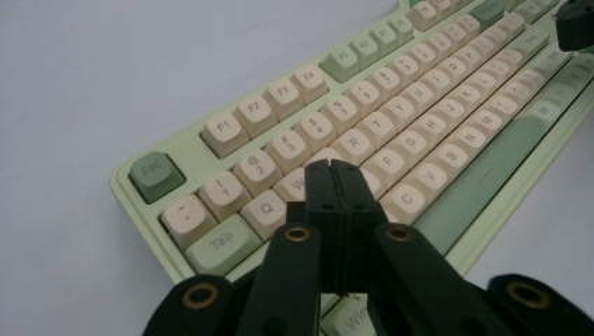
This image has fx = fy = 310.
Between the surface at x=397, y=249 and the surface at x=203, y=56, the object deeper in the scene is the surface at x=203, y=56.
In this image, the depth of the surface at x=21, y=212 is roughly 16.0 cm.
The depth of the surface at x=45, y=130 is 19.0 cm.
